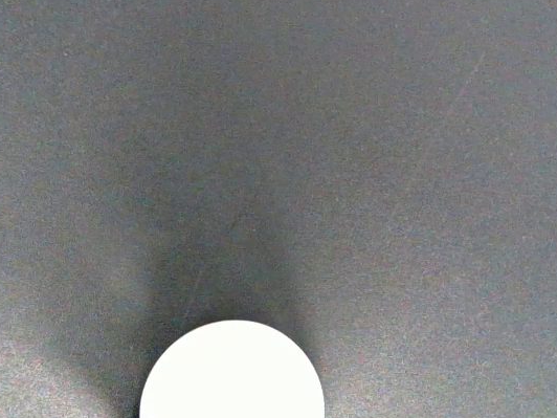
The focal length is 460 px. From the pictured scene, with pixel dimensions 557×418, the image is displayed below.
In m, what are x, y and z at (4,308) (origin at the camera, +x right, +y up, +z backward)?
(-0.060, -0.022, -0.094)

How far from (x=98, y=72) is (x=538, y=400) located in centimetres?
13.9

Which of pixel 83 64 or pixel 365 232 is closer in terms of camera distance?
pixel 83 64

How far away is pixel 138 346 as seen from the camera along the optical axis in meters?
0.102

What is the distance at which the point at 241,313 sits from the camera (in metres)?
0.106

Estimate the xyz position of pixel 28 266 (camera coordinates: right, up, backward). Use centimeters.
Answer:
(-5.4, -1.2, -9.3)

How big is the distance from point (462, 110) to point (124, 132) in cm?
7.6

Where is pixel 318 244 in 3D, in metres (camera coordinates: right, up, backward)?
(0.009, -0.008, -0.107)

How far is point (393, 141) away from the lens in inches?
4.19

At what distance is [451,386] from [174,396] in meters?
0.075

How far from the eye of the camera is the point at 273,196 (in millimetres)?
102

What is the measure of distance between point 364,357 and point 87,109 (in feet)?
0.286

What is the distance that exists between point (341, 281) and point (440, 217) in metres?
0.028

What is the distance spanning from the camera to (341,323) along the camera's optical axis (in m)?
0.113

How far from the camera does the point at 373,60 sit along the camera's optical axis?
0.102 m

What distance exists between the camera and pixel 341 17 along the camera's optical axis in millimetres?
98

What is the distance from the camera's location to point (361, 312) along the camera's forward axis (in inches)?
4.46

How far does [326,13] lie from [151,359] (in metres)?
0.086

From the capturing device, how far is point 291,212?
0.104 meters
